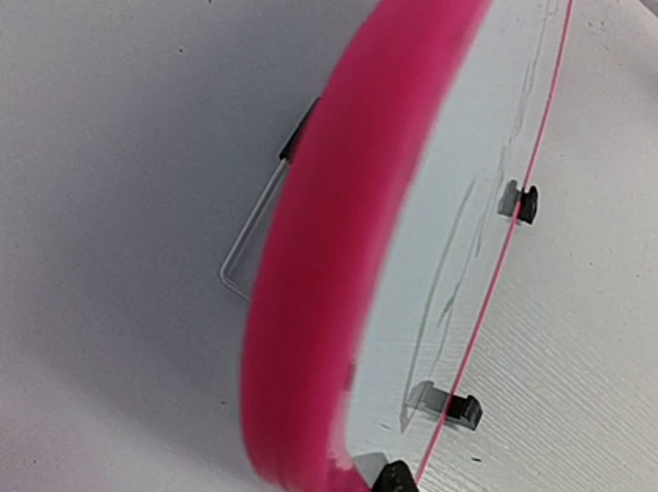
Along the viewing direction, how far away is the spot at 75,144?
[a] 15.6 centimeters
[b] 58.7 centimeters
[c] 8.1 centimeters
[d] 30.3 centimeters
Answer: [d]
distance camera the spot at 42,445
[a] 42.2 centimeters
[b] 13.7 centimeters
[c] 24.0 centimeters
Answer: [c]
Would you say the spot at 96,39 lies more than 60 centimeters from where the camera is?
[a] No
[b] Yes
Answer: [a]
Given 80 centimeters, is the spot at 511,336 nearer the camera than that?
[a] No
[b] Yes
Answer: [b]
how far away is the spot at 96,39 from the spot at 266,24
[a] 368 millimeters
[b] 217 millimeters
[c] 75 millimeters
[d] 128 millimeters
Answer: [d]
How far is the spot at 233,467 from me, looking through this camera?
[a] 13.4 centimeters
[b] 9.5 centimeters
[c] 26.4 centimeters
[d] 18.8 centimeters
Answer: [c]
